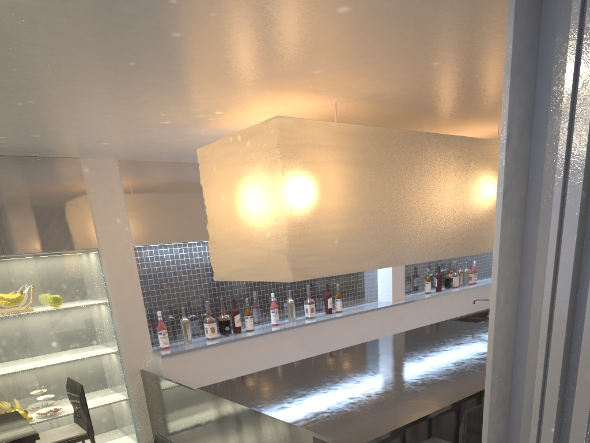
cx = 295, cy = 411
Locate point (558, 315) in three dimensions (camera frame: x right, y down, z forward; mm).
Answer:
(363, -133, 653)

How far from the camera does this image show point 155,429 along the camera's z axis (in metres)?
2.25

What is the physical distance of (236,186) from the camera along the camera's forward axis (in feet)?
4.70

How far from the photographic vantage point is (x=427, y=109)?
1.54 meters

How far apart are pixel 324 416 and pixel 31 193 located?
141cm

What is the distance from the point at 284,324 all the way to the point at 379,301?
0.89m

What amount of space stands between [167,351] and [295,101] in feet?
3.99

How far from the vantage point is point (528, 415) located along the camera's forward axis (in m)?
0.80

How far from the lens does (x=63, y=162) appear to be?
181cm

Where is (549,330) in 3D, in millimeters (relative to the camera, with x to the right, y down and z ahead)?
(365, -117, 678)

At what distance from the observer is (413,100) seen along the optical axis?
142 centimetres

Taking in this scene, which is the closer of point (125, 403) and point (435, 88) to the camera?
point (435, 88)

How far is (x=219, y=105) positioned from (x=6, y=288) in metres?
1.07

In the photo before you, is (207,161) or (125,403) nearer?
(207,161)

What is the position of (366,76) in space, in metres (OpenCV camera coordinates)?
(0.18, -0.83, 1.17)

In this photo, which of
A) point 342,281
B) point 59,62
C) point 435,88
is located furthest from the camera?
point 342,281

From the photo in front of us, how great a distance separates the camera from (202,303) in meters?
2.45

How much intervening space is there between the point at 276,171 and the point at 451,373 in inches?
35.3

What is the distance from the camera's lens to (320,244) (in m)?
1.40

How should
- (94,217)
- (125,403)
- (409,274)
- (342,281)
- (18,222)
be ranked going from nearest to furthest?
1. (18,222)
2. (94,217)
3. (125,403)
4. (342,281)
5. (409,274)

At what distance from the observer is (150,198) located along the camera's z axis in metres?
2.05

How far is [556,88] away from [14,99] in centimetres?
117

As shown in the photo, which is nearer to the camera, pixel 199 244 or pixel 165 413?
pixel 165 413
